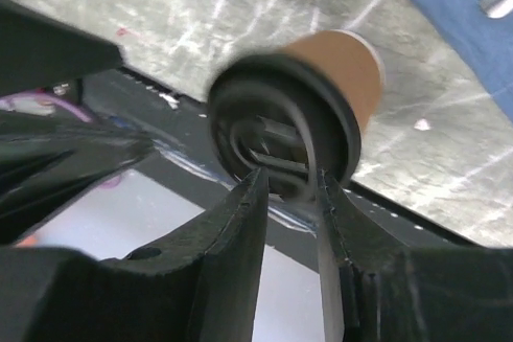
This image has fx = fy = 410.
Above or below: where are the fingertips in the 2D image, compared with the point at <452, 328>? above
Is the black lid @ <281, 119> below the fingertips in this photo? no
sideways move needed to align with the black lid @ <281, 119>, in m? left: 0.006
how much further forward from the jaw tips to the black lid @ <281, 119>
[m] 0.045
